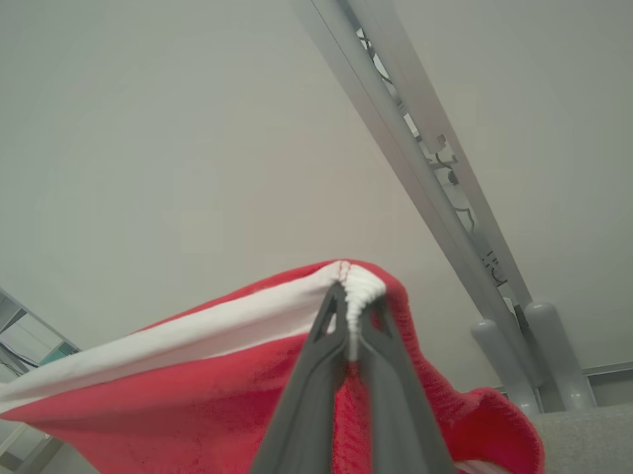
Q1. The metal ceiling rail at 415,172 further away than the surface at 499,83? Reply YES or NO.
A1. YES.

